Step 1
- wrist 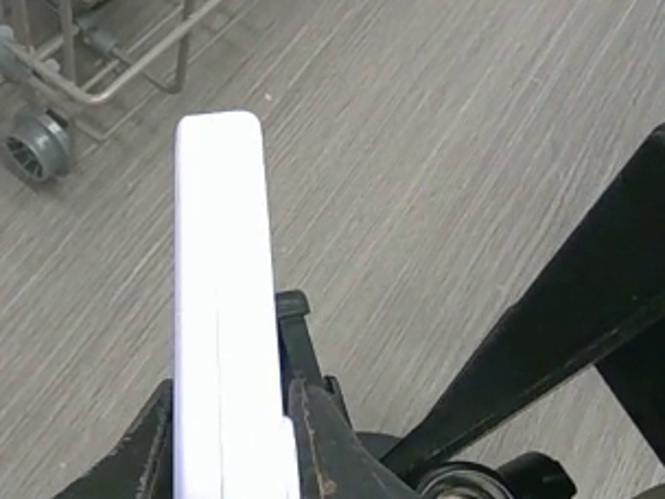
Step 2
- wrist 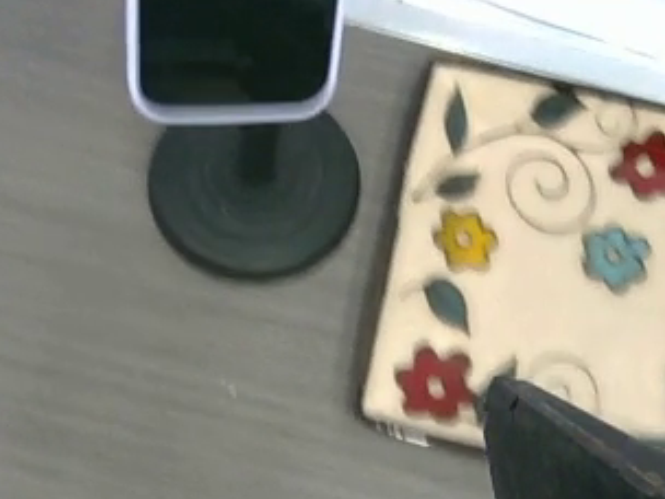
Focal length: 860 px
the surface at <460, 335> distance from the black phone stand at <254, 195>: 124 mm
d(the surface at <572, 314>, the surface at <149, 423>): 217 mm
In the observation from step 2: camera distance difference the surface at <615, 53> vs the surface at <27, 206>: 99 mm
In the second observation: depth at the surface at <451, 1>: 536 mm
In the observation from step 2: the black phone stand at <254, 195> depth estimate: 438 mm
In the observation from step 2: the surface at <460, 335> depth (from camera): 430 mm
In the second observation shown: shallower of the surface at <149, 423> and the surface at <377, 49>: the surface at <149, 423>
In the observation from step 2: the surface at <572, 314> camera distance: 443 mm
